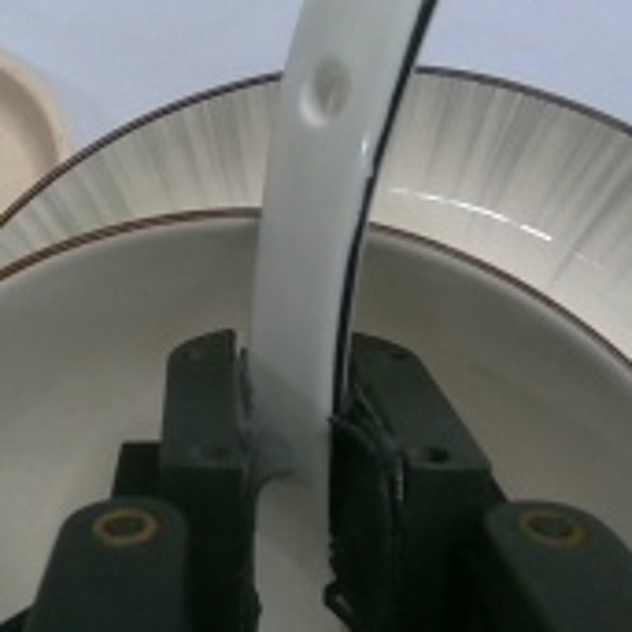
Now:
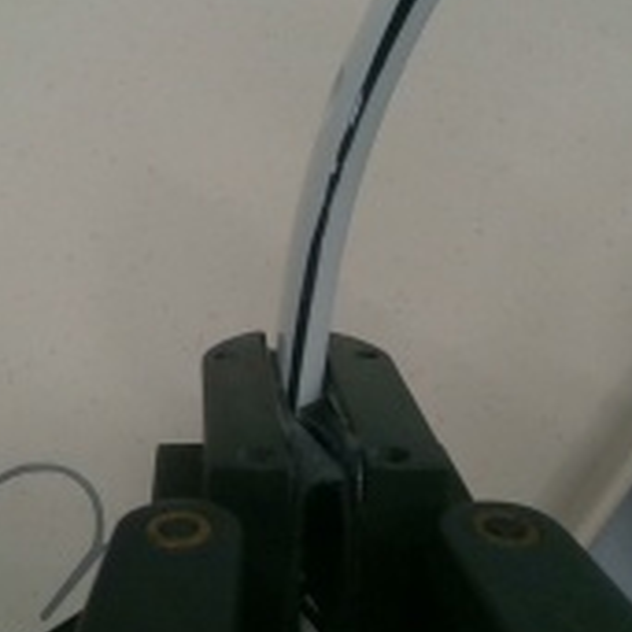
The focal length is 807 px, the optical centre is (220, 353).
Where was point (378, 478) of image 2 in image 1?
on the gripper
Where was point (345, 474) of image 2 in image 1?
on the gripper
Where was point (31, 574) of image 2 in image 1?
out of view
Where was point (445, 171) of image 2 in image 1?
out of view
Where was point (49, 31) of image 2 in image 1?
out of view
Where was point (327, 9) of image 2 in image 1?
out of view
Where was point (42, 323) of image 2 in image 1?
out of view
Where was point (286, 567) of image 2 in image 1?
on the gripper
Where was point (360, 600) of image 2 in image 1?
on the gripper
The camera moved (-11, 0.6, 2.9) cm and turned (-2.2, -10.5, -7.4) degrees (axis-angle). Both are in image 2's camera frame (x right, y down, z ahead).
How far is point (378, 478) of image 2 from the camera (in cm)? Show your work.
Same point in image 1: it moves with the camera, so can't triangulate
Depth ≈ 7.7 cm
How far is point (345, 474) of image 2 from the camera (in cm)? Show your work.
Same point in image 1: it moves with the camera, so can't triangulate
Depth ≈ 8.3 cm
